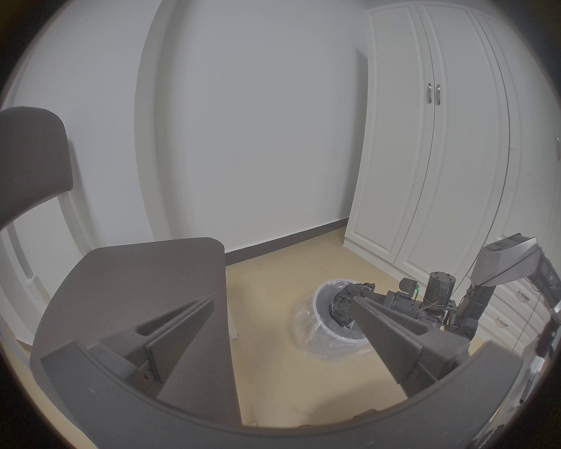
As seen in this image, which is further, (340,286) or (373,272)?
(373,272)

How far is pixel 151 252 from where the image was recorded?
9.20 inches

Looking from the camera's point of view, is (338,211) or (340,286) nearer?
(340,286)

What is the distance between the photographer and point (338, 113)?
0.848 metres

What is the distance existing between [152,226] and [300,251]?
87.1cm

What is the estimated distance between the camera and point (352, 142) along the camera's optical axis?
1.034m

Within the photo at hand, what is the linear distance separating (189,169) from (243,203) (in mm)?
312

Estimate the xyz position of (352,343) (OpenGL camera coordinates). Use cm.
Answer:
(17.3, -29.1, -28.7)

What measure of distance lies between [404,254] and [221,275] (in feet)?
3.106

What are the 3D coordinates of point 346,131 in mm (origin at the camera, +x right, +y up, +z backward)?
(479, 698, -952)

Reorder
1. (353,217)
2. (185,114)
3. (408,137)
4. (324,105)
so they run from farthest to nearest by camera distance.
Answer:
(353,217), (324,105), (408,137), (185,114)

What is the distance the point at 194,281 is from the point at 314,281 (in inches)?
27.76

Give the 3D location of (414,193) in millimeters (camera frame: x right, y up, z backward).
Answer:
(690, 165, -614)

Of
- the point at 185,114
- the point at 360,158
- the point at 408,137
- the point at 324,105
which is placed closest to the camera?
the point at 185,114

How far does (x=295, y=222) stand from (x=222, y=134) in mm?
691

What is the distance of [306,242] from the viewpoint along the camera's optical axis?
3.772 feet

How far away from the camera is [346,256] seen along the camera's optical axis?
3.313 feet

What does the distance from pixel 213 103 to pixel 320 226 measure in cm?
108.0

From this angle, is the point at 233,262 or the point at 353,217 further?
the point at 353,217

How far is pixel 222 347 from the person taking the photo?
0.128 metres

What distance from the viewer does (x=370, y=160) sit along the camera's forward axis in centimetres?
78.4

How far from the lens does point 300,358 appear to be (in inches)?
16.89

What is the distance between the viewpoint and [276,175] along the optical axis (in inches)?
31.69
